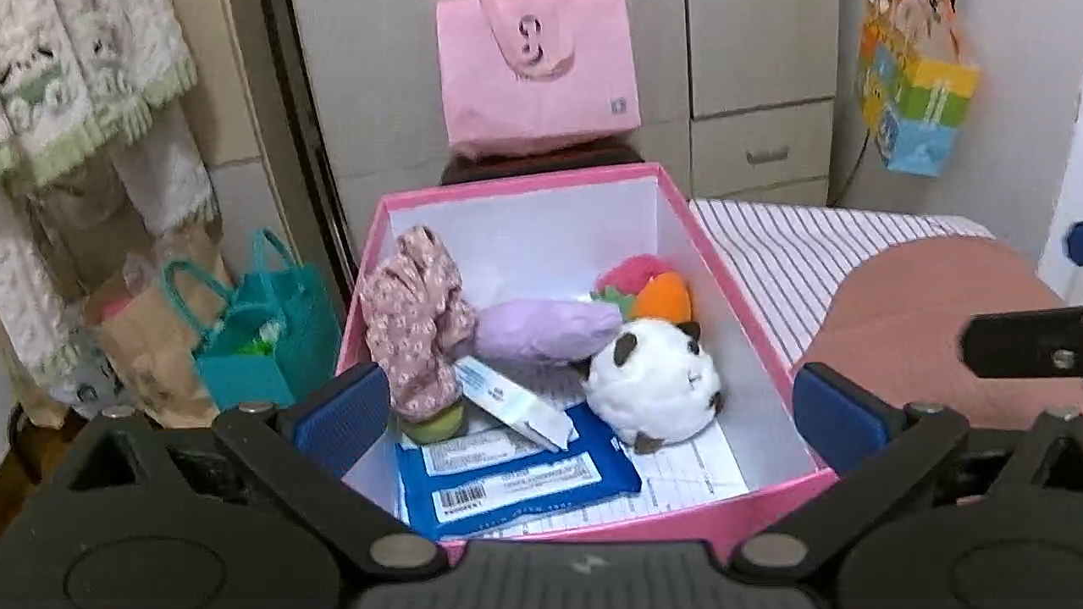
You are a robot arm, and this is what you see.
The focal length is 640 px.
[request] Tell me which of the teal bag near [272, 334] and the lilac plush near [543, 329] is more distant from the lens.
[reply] teal bag
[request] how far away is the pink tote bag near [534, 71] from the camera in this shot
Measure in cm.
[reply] 99.2
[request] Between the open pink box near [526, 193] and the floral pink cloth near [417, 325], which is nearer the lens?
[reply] floral pink cloth
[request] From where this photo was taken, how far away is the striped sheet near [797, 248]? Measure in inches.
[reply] 21.2
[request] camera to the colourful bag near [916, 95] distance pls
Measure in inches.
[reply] 32.4
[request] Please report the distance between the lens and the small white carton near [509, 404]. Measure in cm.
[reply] 32.3
